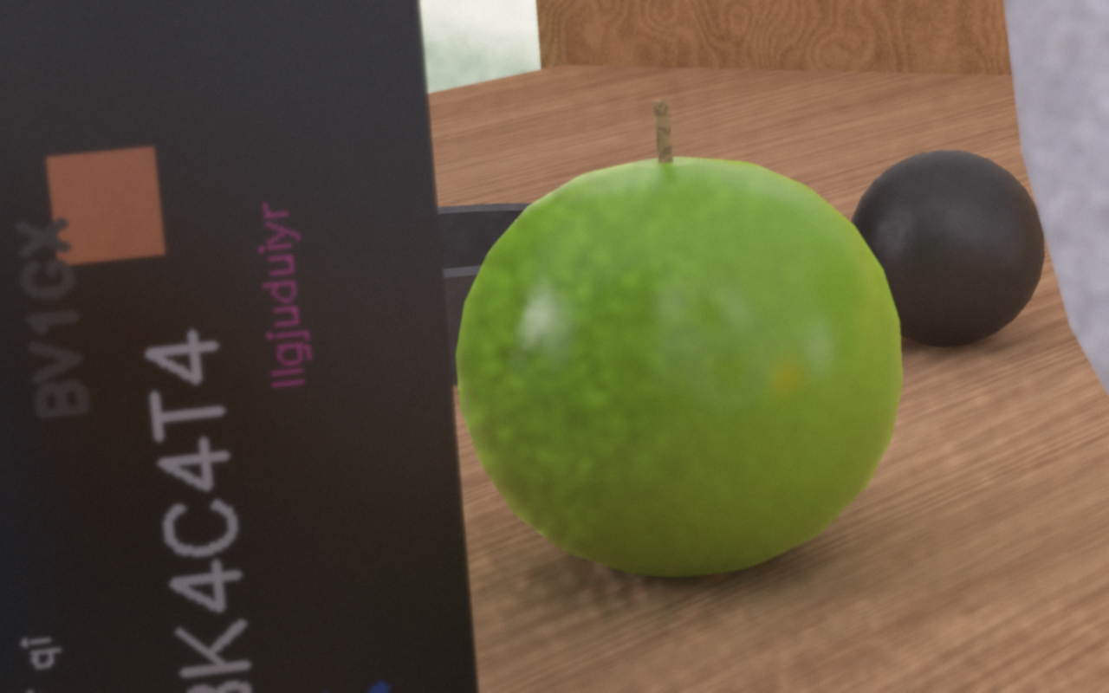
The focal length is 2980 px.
Query: Camera-to-point at <370, 552> range?
A. 337 millimetres B. 71 millimetres C. 154 millimetres
Result: A
Query: camera to the point at <153, 171> distance pls
A. 176 millimetres B. 324 millimetres C. 52 millimetres D. 96 millimetres
Result: B
Query: Estimate the camera's range to the ball at <953, 244>.
A. 1016 millimetres B. 388 millimetres C. 627 millimetres
Result: C
Query: Need to know the nearer one: the point at <431, 9> or the point at <397, 331>.
A. the point at <397, 331> B. the point at <431, 9>
Result: A
Query: From where this photo was taken, how far away is the point at <160, 545>?
A. 719 millimetres B. 332 millimetres
Result: B
Query: The point at <411, 547> is how far from the camera?
A. 338 millimetres B. 688 millimetres C. 237 millimetres D. 482 millimetres
Result: A
Query: Could you tell me how far apart the ball at <953, 244> and the point at <160, 545> really are?
A. 868 millimetres B. 531 millimetres C. 325 millimetres
Result: C
